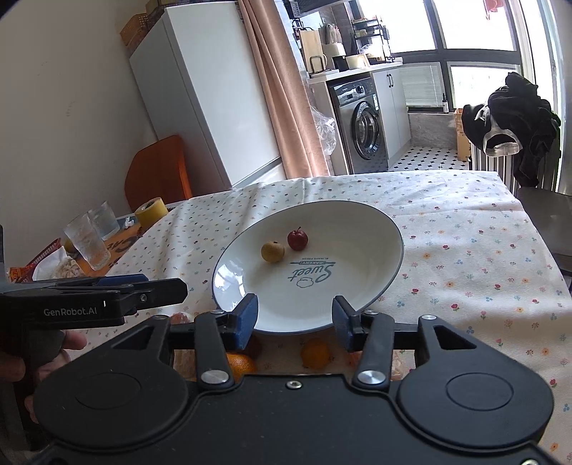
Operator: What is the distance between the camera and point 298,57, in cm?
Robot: 118 centimetres
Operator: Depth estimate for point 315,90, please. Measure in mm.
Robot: 1468 millimetres
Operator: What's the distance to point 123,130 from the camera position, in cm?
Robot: 115 centimetres
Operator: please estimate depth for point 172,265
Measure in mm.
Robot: 389 millimetres
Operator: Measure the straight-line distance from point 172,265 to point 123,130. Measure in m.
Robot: 1.23 metres
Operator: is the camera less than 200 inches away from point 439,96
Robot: Yes
